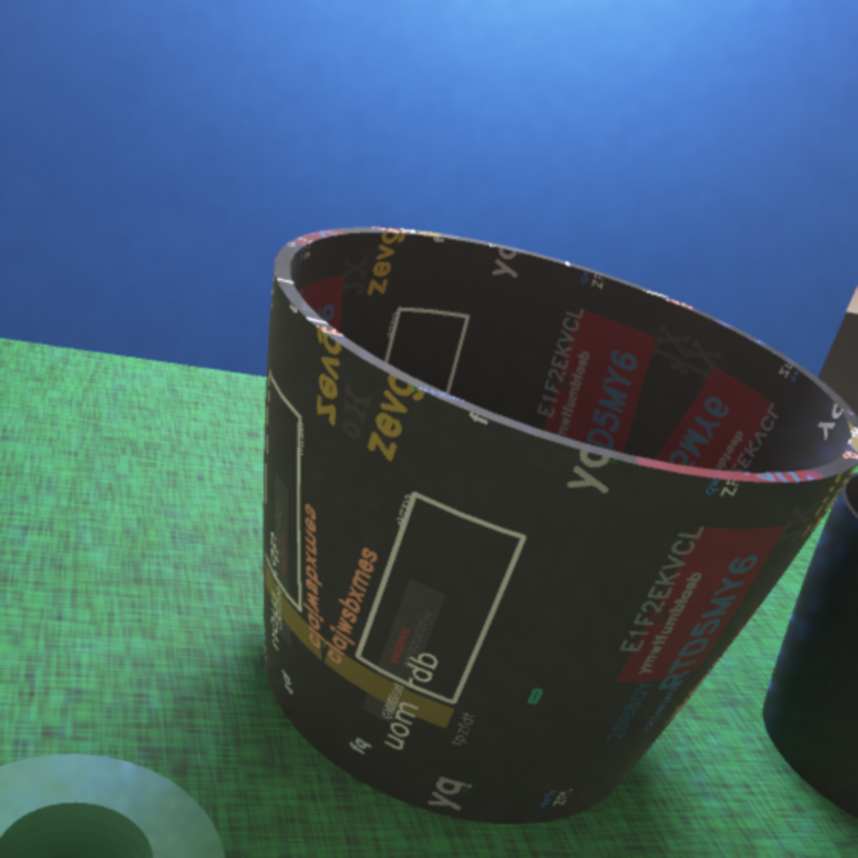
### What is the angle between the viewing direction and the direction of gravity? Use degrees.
67

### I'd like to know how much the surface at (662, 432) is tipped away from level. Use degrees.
80

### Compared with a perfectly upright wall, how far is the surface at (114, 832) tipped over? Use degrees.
0

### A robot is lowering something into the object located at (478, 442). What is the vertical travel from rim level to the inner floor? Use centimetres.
11.6

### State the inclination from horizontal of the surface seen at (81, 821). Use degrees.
90

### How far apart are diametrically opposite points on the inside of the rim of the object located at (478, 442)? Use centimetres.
15.6

